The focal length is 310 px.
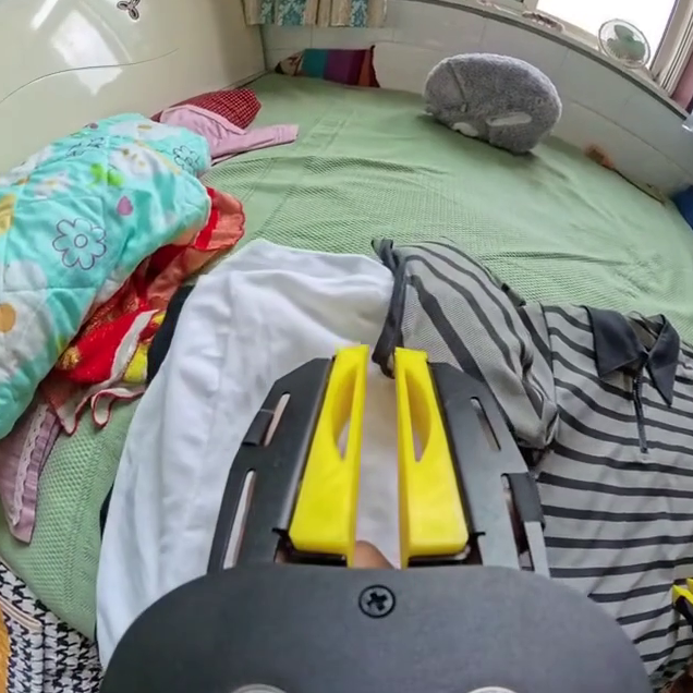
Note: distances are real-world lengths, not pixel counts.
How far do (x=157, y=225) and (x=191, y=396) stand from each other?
0.336 metres

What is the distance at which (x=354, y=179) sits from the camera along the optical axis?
2.143ft

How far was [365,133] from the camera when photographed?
2.705ft

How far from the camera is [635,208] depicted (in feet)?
2.617

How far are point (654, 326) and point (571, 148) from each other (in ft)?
3.991

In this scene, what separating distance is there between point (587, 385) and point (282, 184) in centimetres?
71.0

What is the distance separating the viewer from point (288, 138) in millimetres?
768

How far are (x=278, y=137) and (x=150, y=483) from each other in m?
0.912

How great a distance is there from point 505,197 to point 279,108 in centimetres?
88.4

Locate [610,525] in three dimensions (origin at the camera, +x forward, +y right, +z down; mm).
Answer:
(276, 368, 250)

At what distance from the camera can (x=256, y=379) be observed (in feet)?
0.662

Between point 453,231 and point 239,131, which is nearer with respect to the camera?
point 453,231

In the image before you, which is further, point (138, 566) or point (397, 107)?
point (397, 107)

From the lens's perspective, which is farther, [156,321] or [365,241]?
[365,241]

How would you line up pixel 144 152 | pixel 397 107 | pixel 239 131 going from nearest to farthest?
pixel 144 152, pixel 239 131, pixel 397 107

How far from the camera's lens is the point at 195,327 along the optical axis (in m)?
0.201

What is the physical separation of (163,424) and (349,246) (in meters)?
0.434

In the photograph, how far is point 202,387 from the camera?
0.618 feet

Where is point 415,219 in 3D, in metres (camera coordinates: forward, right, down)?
(0.574, 0.133, -0.256)

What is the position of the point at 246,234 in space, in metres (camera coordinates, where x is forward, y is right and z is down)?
(0.545, -0.190, -0.210)

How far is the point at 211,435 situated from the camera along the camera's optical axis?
18.1cm

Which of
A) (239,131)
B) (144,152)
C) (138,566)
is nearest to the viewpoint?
(138,566)

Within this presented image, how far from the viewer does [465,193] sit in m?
0.656
